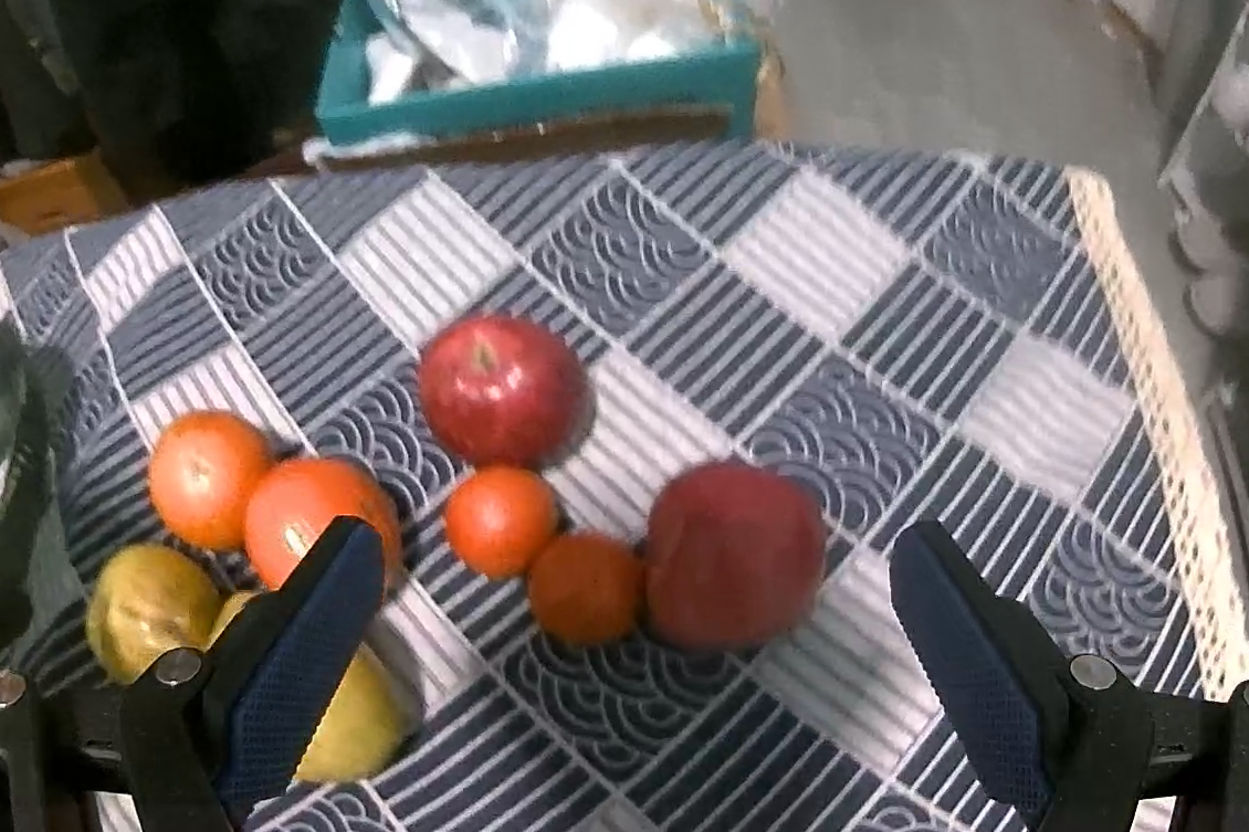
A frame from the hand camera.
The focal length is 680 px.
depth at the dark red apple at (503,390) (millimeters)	263
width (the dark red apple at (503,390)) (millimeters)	69
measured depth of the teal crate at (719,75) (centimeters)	49
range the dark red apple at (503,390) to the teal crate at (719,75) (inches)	13
